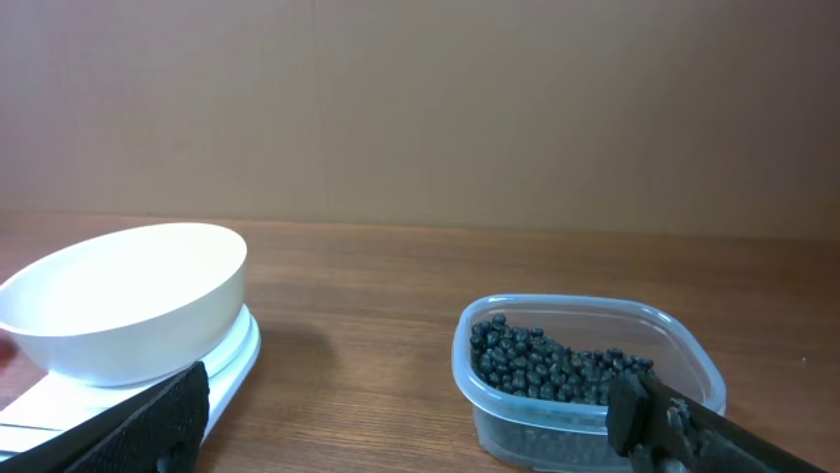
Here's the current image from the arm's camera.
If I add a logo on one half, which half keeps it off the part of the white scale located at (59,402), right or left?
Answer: right
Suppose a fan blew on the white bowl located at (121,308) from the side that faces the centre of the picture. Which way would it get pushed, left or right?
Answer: left
